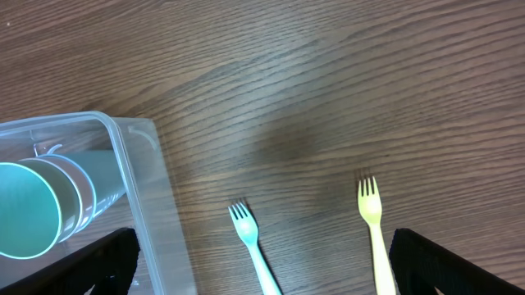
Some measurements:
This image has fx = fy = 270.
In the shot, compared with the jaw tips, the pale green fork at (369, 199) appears higher.
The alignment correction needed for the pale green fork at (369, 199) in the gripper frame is 123 millimetres to the right and 109 millimetres down.
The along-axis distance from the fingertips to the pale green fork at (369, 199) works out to 179 millimetres.
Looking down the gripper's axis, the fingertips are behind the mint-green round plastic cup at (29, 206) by 99 millimetres.
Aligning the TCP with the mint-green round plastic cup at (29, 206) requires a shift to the left.
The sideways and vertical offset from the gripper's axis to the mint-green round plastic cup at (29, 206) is 185 millimetres to the left and 60 millimetres down.
